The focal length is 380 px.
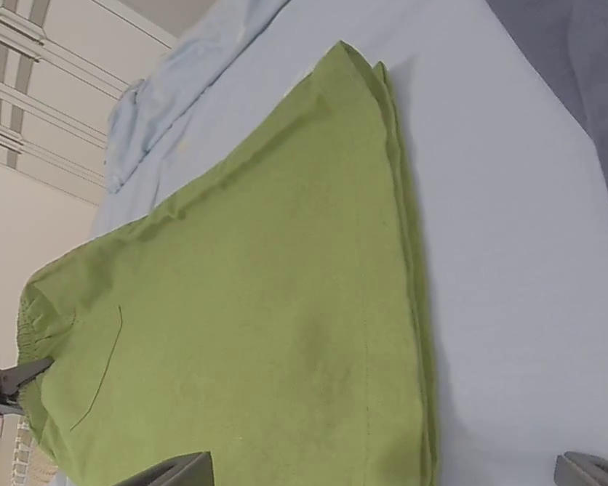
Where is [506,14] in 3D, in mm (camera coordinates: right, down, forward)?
(88, -109, 144)

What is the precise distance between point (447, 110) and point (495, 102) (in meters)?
0.023

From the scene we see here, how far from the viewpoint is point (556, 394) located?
0.257 ft

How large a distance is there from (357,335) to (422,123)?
99 millimetres

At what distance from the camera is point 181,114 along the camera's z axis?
0.657m

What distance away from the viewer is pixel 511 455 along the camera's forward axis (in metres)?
0.081

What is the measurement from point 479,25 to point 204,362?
218 mm

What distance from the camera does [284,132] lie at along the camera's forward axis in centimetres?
21.6

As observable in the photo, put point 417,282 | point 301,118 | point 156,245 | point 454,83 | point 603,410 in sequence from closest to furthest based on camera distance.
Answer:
point 603,410
point 417,282
point 454,83
point 301,118
point 156,245

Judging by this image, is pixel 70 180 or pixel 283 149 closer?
pixel 283 149

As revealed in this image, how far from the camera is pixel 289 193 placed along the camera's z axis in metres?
0.203

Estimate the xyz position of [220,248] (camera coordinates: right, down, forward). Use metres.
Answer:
(-0.051, 0.003, 0.231)

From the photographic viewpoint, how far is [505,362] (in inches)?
3.67

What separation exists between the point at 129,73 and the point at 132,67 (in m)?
0.040

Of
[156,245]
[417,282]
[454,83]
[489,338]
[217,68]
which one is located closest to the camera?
[489,338]

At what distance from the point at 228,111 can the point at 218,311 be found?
0.286 meters

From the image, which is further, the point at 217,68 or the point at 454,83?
the point at 217,68

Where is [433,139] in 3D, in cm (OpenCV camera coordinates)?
(5.4, -4.5, 15.2)

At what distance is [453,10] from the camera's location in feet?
0.588

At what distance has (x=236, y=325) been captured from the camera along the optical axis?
18.2 centimetres

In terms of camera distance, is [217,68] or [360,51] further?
[217,68]

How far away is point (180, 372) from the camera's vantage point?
20.4 cm

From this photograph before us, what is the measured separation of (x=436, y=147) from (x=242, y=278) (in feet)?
0.377
